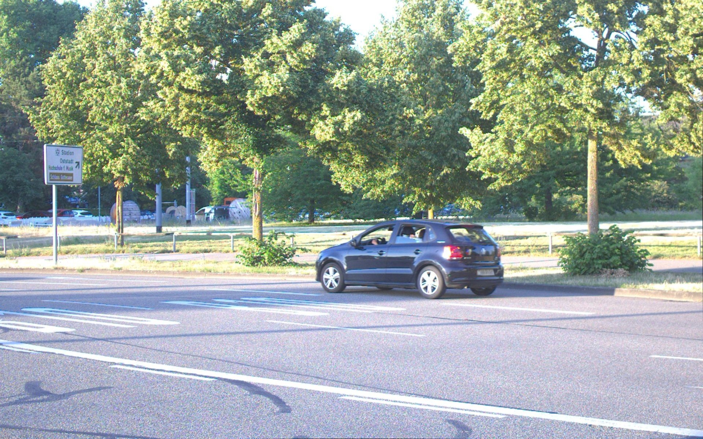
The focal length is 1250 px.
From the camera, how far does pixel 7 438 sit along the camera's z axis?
837 centimetres

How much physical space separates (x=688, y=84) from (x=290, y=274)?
10215mm

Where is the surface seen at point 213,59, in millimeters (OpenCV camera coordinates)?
(-3587, -4096, 33210)

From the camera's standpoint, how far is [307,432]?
8681 millimetres

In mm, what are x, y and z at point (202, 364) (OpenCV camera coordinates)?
(-1453, 1469, 12436)

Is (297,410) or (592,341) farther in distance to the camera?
(592,341)

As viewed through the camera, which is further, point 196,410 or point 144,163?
point 144,163

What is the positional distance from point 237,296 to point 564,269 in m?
10.1

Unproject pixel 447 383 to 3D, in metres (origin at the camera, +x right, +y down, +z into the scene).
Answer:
(0.88, 1.50, 11.27)

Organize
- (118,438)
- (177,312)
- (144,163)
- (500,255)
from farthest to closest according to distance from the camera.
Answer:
(144,163)
(500,255)
(177,312)
(118,438)

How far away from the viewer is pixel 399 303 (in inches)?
836

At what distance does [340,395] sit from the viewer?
10.5m

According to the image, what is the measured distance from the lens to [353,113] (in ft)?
105

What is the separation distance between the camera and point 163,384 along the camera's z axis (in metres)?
10.9

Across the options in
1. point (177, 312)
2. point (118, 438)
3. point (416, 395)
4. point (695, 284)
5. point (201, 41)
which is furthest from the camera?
point (201, 41)

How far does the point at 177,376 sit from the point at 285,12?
73.1 ft

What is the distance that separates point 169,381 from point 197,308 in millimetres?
8797

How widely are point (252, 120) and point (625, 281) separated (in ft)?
39.9

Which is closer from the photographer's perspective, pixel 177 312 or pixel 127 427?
pixel 127 427

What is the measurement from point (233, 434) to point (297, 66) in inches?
960

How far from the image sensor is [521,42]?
2651cm

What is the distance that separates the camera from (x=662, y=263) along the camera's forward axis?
104ft

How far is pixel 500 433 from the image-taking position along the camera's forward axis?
28.5 feet
